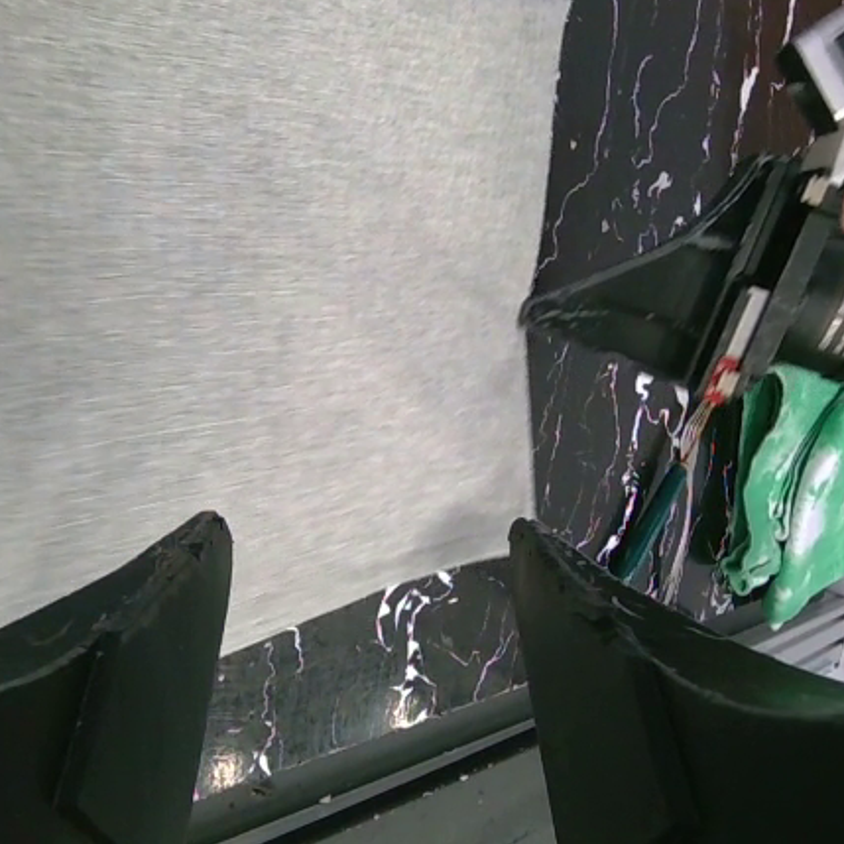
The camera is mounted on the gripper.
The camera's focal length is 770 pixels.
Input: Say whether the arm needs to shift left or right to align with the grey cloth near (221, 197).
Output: Easy: left.
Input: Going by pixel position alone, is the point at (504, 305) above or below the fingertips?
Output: In the image, the point at (504, 305) is above the fingertips.
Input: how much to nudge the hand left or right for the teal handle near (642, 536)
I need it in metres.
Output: Should be 0.159 m to the right.
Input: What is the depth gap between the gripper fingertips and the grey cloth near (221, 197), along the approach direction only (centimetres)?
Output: The grey cloth near (221, 197): 14.2 cm.
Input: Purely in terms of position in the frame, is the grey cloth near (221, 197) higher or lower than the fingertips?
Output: The grey cloth near (221, 197) is higher in the frame.
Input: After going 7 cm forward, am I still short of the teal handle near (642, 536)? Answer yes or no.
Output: yes
